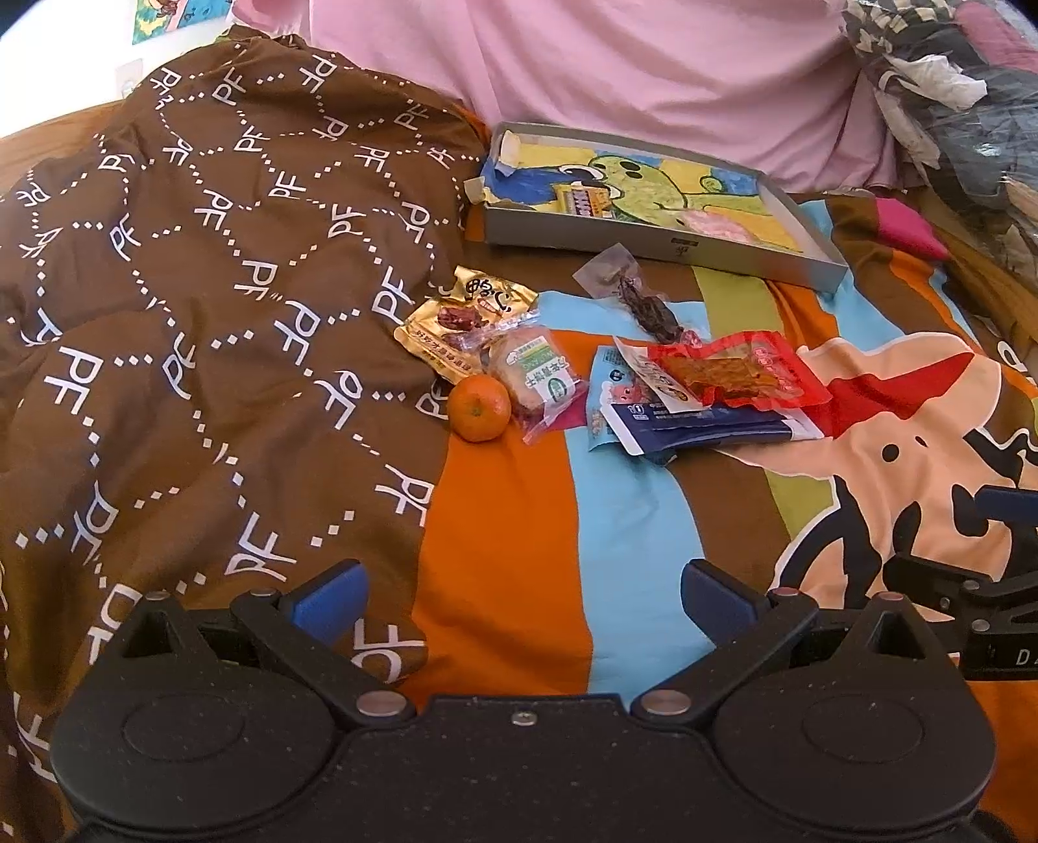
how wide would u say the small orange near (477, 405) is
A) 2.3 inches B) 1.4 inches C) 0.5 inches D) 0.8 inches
B
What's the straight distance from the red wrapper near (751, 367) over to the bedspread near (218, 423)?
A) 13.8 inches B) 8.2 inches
A
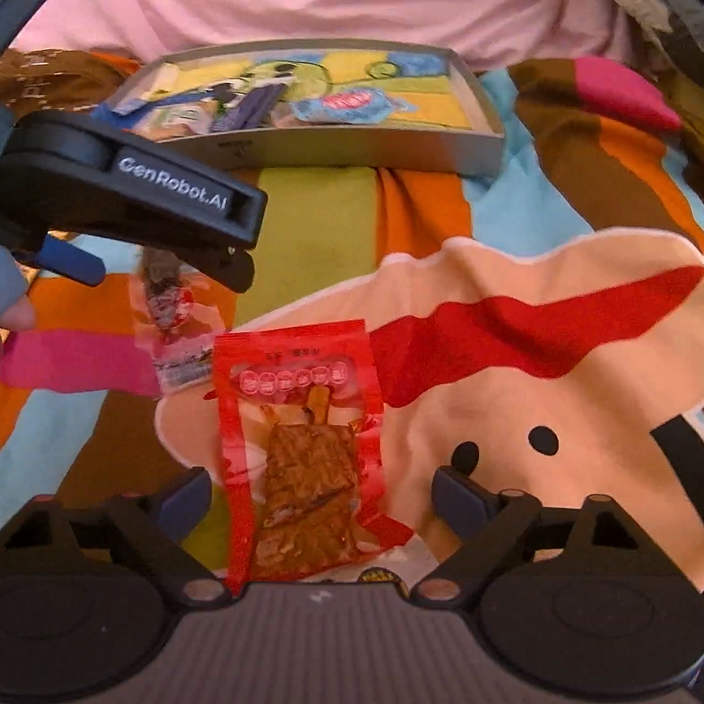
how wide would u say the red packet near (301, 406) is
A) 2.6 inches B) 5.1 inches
A
